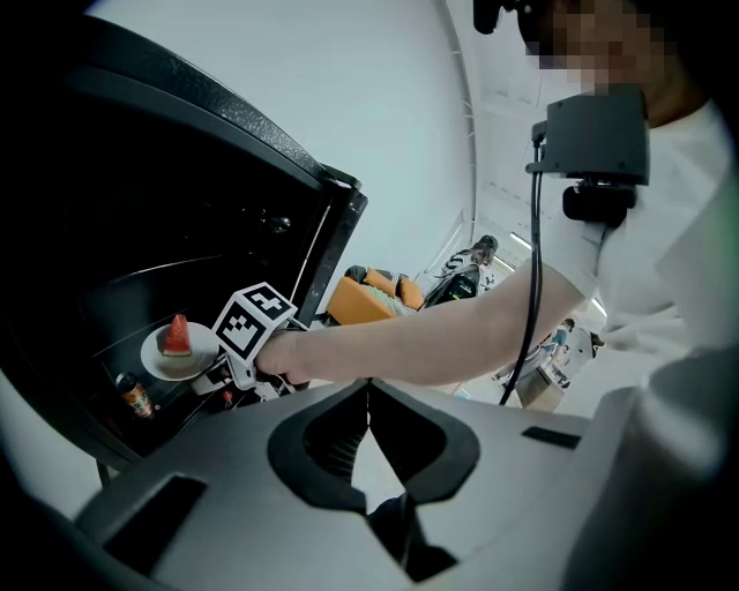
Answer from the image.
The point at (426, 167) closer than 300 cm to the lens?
yes
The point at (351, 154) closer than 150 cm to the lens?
yes
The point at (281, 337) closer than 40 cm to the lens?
yes
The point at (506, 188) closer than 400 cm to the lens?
yes
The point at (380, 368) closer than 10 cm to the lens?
no
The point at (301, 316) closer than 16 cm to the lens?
no
